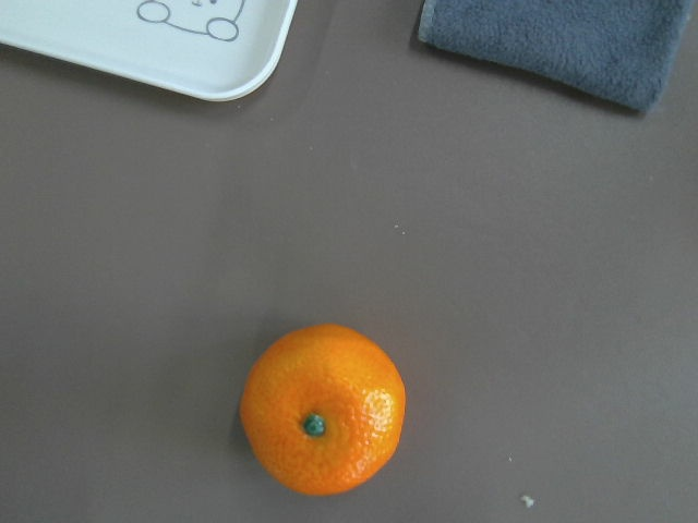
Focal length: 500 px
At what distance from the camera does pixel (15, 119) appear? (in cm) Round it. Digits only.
29
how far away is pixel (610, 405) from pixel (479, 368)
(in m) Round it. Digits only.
0.06
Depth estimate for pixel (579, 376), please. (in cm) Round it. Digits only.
25
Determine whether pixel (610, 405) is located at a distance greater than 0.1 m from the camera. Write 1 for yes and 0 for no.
1
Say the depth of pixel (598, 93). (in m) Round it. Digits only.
0.25
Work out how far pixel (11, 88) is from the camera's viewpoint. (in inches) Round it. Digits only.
11
